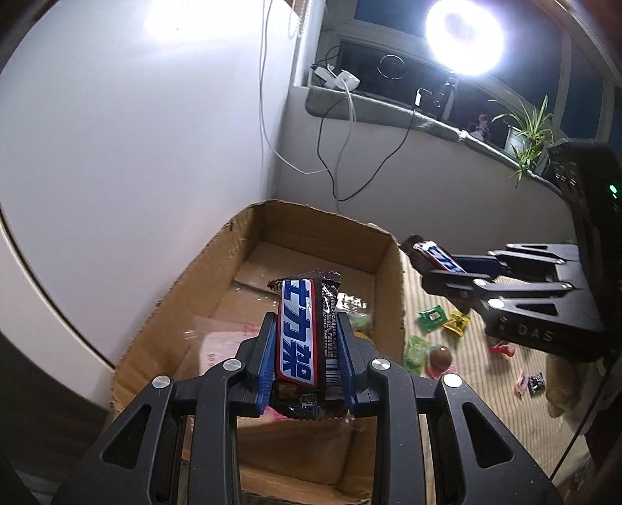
In this picture, how far from the camera is the yellow packet seen at (458, 322), in cm? Leave out the unit.
Answer: 24.3
In this picture, how far from the camera is pixel (139, 125), in cm? Leave out the unit.
Answer: 13.0
In this picture, how far from the camera is the brown chocolate bar seen at (306, 341), in cm? Leave out the unit.
Answer: 10.2
In this picture, how far from the camera is the open cardboard box seen at (388, 288), in cm? Leave out the unit.
Answer: 22.6
In this picture, how far from the camera is pixel (373, 94), in cm? Leave out the unit.
Answer: 107.2
